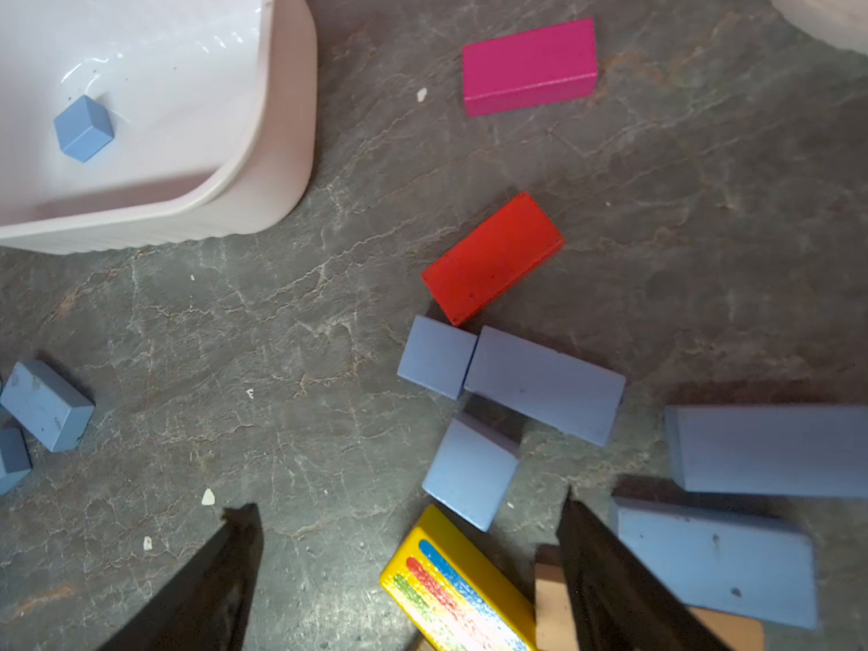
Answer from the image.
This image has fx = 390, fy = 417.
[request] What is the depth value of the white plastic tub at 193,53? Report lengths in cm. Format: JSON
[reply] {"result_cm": 25.9}
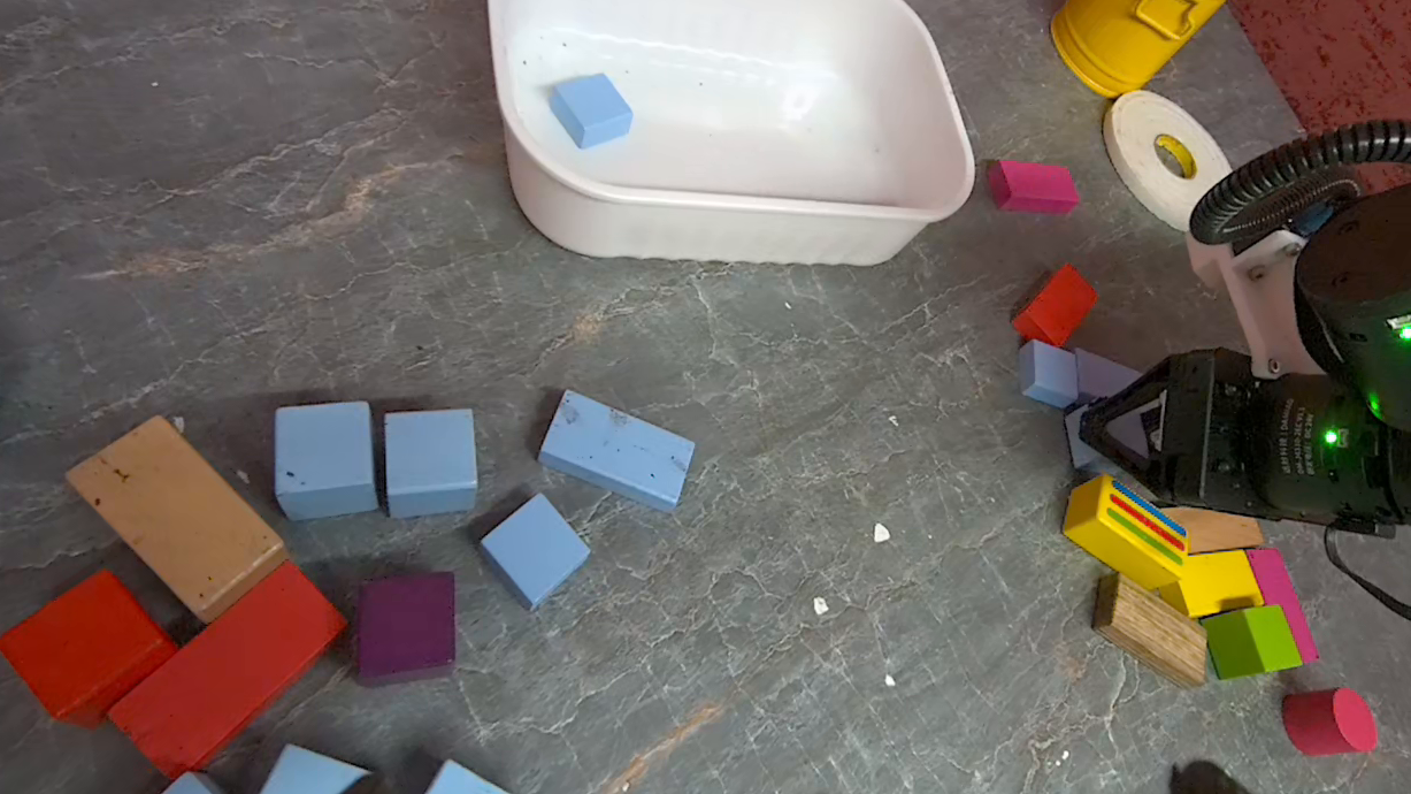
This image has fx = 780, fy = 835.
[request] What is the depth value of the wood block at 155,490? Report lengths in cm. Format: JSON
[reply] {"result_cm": 24.7}
